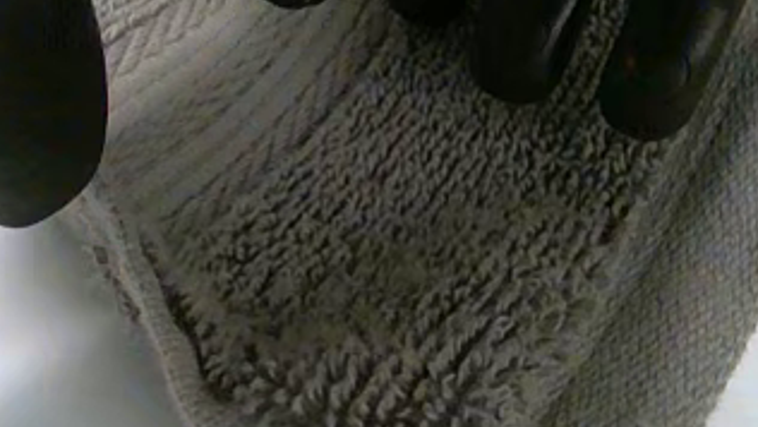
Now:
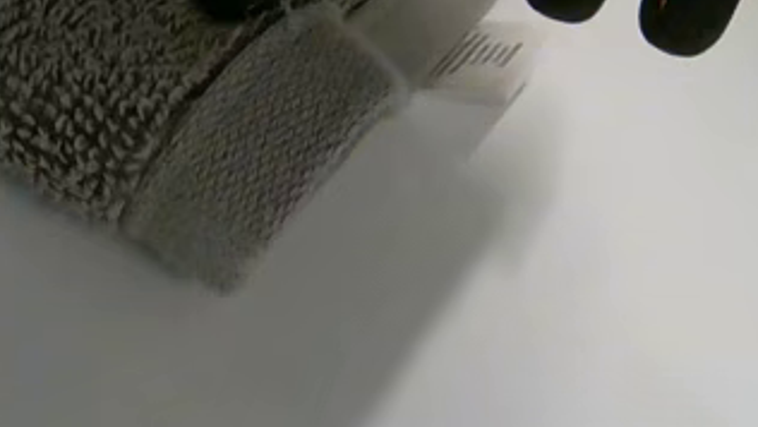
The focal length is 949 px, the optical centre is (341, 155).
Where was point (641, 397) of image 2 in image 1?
out of view
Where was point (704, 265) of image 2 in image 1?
out of view
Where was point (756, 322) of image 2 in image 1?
out of view
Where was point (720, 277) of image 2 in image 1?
out of view
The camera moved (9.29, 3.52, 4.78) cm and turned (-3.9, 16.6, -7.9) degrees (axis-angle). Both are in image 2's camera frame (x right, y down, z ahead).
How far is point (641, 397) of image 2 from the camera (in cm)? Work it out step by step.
Same point in image 1: out of view, so can't triangulate
Estimated depth ~ 19.5 cm
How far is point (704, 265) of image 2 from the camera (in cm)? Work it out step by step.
Same point in image 1: out of view, so can't triangulate
Estimated depth ~ 24.1 cm
